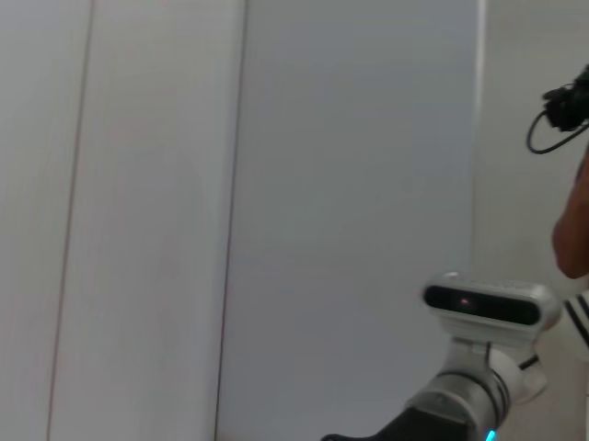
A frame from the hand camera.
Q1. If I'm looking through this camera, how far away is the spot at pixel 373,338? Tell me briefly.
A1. Maybe 835 mm.

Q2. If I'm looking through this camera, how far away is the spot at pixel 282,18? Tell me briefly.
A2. Maybe 939 mm.

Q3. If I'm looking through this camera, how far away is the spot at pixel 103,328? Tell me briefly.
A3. Maybe 631 mm.

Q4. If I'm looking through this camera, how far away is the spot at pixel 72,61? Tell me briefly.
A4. Maybe 569 mm.

